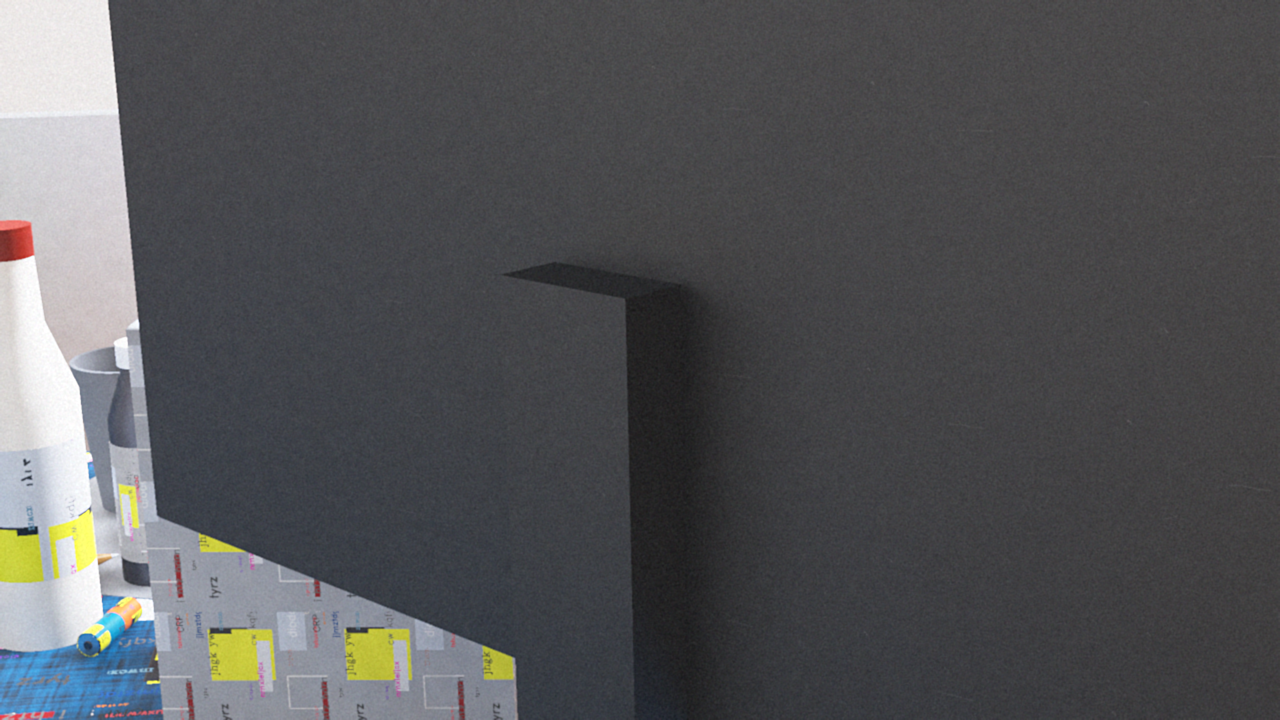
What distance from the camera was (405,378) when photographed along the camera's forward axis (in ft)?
2.14

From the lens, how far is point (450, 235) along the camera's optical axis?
0.62m

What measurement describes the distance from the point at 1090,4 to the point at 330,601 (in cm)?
52.9

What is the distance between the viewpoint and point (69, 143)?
3422mm

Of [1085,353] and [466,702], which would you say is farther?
[466,702]

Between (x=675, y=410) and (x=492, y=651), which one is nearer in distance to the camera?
(x=675, y=410)

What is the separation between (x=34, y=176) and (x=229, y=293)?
2908 mm

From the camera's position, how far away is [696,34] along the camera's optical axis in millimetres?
523

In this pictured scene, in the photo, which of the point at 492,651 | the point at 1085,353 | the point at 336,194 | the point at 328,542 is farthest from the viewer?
the point at 492,651

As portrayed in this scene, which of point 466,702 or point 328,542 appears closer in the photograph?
point 328,542

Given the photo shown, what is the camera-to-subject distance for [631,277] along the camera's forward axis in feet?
1.83

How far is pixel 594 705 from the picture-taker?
1.889ft

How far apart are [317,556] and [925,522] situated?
300mm

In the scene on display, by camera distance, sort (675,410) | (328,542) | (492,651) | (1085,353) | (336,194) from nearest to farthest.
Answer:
(1085,353) → (675,410) → (336,194) → (328,542) → (492,651)

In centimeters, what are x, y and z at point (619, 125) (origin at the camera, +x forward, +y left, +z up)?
(55.2, 0.6, 7.3)

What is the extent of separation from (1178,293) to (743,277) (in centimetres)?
13.9

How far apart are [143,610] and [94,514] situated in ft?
0.59

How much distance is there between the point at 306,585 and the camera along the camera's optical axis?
84.9 centimetres

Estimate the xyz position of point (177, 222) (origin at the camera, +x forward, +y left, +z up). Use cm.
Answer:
(73.4, 19.1, 5.7)

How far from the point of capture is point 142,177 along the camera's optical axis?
2.447ft

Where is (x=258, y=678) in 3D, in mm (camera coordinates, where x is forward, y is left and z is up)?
(862, 185, -155)

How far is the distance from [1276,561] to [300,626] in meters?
0.53

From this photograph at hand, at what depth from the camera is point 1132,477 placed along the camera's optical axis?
454mm
